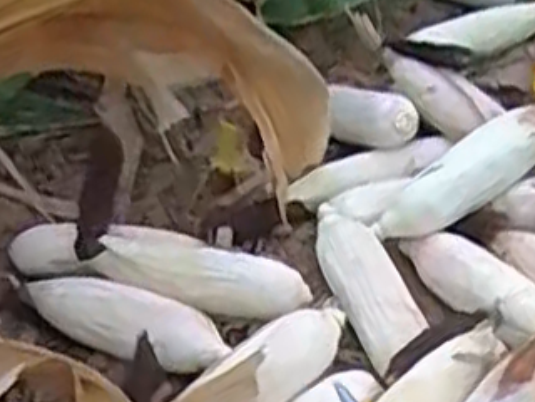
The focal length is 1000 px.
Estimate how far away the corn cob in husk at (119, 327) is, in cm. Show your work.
Opposite edges: (21, 294), (231, 350)
Real size ~ 19.2 cm
Size in pixels = sqrt((231 - 21)**2 + (350 - 294)**2) = 217 px
Distance from the camera = focal length * real size / size in pixels = 1000 * 19.2 / 217 = 88.5 cm
